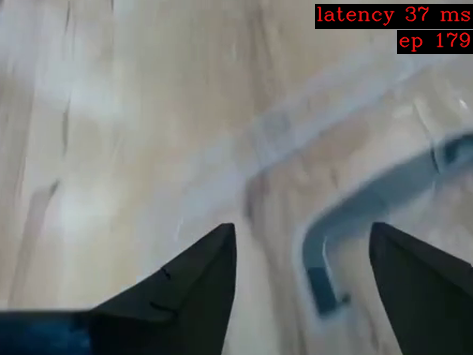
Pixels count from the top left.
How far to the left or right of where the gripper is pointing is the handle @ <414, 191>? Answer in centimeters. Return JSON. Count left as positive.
{"left_cm": -5.0}
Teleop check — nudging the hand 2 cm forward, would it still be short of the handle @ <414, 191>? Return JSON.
{"answer": true}
